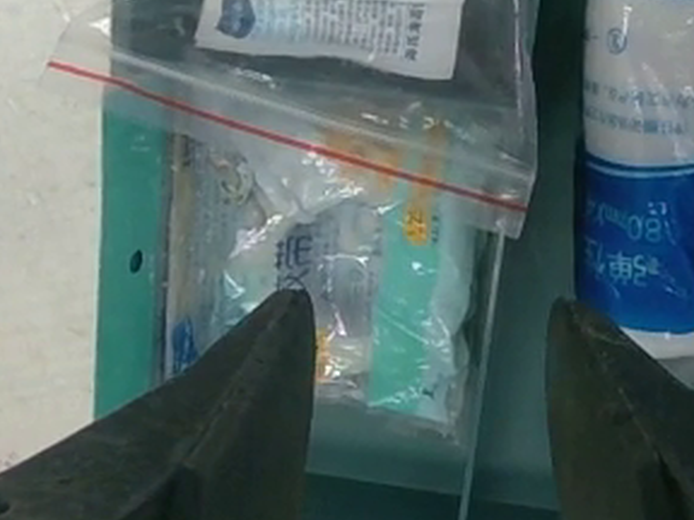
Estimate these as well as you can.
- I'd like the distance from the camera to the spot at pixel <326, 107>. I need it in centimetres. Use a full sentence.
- Measured from the camera, the spot at pixel <326, 107> is 19.2 cm away.
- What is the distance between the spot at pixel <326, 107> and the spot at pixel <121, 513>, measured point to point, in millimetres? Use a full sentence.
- Measured in 3D, the distance from the spot at pixel <326, 107> to the spot at pixel <121, 513> is 129 mm.
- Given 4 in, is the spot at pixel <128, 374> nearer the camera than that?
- Nope
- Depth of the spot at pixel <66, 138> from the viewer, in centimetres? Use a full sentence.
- The spot at pixel <66, 138> has a depth from the camera of 24.1 cm.
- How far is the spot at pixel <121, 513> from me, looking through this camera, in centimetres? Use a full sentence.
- From the lens, the spot at pixel <121, 513> is about 7.2 cm away.
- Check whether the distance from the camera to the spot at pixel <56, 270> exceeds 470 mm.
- Nope
